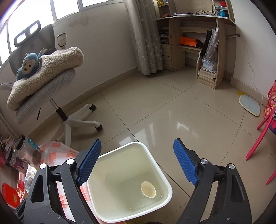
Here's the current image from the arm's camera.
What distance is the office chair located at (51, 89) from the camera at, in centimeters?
37.5 centimeters
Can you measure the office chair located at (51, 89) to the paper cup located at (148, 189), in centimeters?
62.5 centimeters
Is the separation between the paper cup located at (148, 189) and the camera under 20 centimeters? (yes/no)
No
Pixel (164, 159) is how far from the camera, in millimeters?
530 millimeters
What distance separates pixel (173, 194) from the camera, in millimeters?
382 millimeters
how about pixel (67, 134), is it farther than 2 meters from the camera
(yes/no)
No
